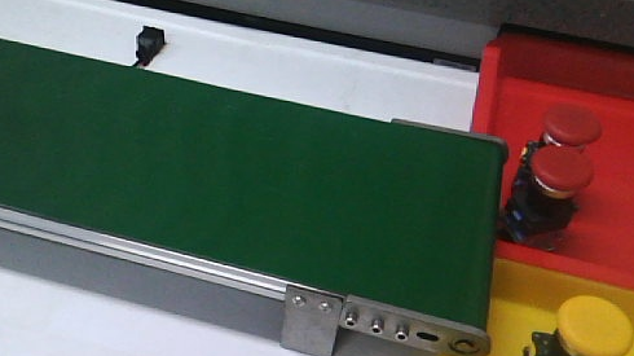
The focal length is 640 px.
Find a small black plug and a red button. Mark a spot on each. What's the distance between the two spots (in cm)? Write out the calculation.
Small black plug: at (150, 42), depth ≈ 59.6 cm
Red button: at (571, 124), depth ≈ 42.3 cm
Offset in the image plane ≈ 32.5 cm
Depth offset = 59.6 - 42.3 = 17.3 cm
Straight-line distance = sqrt(offset in the image plane^2 + depth offset^2) = sqrt(32.5^2 + 17.3^2) = 36.8 cm
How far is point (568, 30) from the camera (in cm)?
51.9
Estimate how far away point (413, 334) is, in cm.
35.1
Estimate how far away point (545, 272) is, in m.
0.411
